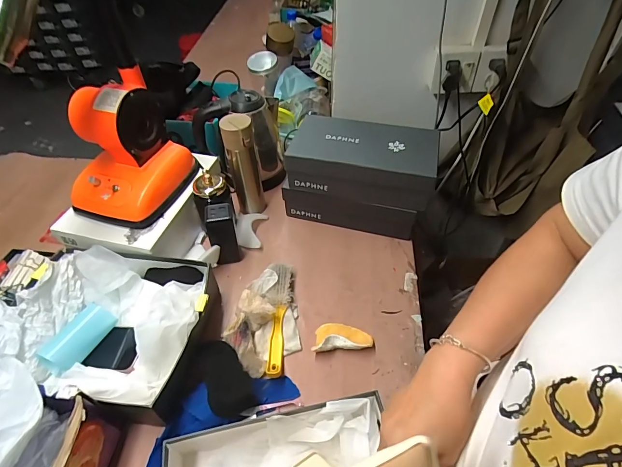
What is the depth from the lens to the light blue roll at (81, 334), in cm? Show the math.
Edge pixels: (46, 367), (109, 311)
True span parallel to the image plane ≈ 13.8 cm
Apparent span = √((109 − 46)² + (367 − 311)²) = 84 px
Focal length ≈ 360 px
Distance from the camera = focal length × true span ÷ apparent span = 360 × 13.8 ÷ 84 = 59.1 cm
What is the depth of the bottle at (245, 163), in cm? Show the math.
Edge pixels: (233, 113), (251, 213)
True span parallel to the image plane ≈ 22.7 cm
Apparent span = √((251 − 233)² + (213 − 113)²) = 102 px
Distance from the camera = focal length × true span ÷ apparent span = 360 × 22.7 ÷ 102 = 80.1 cm
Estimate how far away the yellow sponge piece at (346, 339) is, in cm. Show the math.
Edge pixels: (311, 347), (374, 343)
True span parallel to the image plane ≈ 11.3 cm
Apparent span = √((374 − 311)² + (347 − 343)²) = 63 px
Distance from the camera = focal length × true span ÷ apparent span = 360 × 11.3 ÷ 63 = 64.6 cm
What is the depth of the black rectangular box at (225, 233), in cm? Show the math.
Edge pixels: (216, 204), (228, 264)
True span parallel to the image plane ≈ 12.6 cm
Apparent span = √((228 − 216)² + (264 − 204)²) = 61 px
Distance from the camera = focal length × true span ÷ apparent span = 360 × 12.6 ÷ 61 = 74.4 cm
